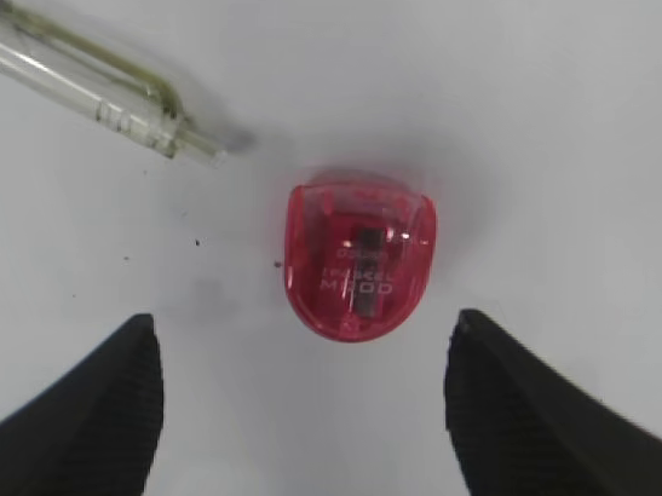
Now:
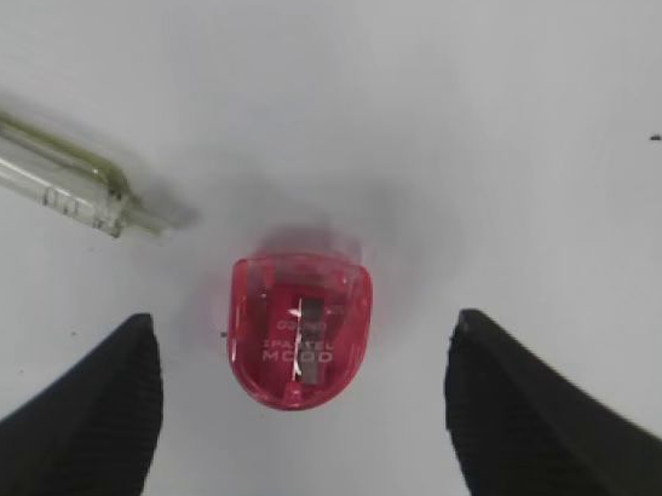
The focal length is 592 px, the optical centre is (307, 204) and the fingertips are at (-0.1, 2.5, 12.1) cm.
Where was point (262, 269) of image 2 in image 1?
[320, 197]
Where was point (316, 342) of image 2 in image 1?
[376, 273]
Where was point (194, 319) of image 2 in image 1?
[248, 247]
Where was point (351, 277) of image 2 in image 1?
[413, 207]
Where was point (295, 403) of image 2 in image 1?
[353, 335]
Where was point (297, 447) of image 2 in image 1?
[350, 379]
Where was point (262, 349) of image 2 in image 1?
[320, 277]
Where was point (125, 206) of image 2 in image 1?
[179, 125]
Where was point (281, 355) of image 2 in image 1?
[339, 284]
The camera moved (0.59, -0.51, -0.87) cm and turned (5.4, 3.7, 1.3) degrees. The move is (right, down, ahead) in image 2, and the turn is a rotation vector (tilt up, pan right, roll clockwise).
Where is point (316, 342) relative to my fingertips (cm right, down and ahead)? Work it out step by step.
Match in image 1: (376, 273)
Lens distortion: small
Without the rotation = (376, 273) rotated by (-5.4, -3.7, -1.3) degrees = (340, 329)
Shift in x = 340 − 316 = 24 px
Pixels from centre = 340 − 307 = 33 px
Depth = (focal length × move right − pixels from centre × move ahead) / shift = (592 × 0.59 − 33 × (-0.87)) / 24 = (349.28 − (-28.71)) / 24 = 377.99 / 24 = 15.7 cm
Right of the camera = (x − centre x) × depth / focal length = (316 − 307) × 15.7 / 592 = 0.2 cm
Down from the camera = (y − centre y) × depth / focal length = (342 − 204) × 15.7 / 592 = 3.7 cm
From the fingertips = (right, down, depth) − fingertips = (0.2, 3.7, 15.7) − (-0.1, 2.5, 12.1) = (0.3, 1.2, 3.6) cm
Is that point where the fingertips would close? no
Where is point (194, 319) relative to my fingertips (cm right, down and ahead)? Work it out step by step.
Match in image 1: (248, 247)
Lens distortion: small
Without the rotation = (248, 247) rotated by (-5.4, -3.7, -1.3) degrees = (210, 306)
Shift in x = 210 − 194 = 16 px
Pixels from centre = 210 − 307 = -97 px
Depth = (focal length × move right − pixels from centre × move ahead) / shift = (592 × 0.59 − (-97) × (-0.87)) / 16 = (349.28 − 84.39) / 16 = 264.89 / 16 = 16.6 cm
Right of the camera = (x − centre x) × depth / focal length = (194 − 307) × 16.6 / 592 = -3.2 cm
Down from the camera = (y − centre y) × depth / focal length = (319 − 204) × 16.6 / 592 = 3.2 cm
From the fingertips = (right, down, depth) − fingertips = (-3.2, 3.2, 16.6) − (-0.1, 2.5, 12.1) = (-3.1, 0.7, 4.5) cm
Is that point where the fingertips would close? no
